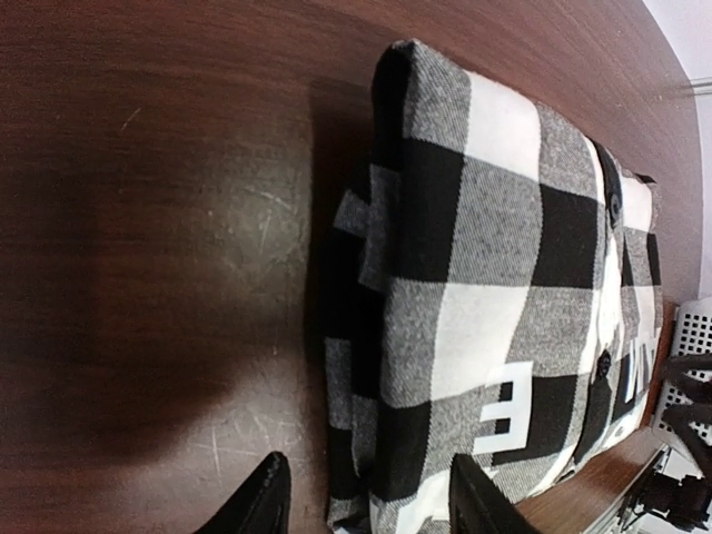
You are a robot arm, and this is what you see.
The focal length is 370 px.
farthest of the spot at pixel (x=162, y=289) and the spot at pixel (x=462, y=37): the spot at pixel (x=462, y=37)
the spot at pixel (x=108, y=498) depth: 3.7 inches
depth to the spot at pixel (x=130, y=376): 3.8 inches
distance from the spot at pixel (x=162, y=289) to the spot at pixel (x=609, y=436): 8.9 inches
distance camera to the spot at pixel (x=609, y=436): 6.6 inches
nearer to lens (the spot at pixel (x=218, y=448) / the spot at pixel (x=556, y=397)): the spot at pixel (x=218, y=448)
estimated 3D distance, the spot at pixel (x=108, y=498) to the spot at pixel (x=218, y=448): 1.8 inches
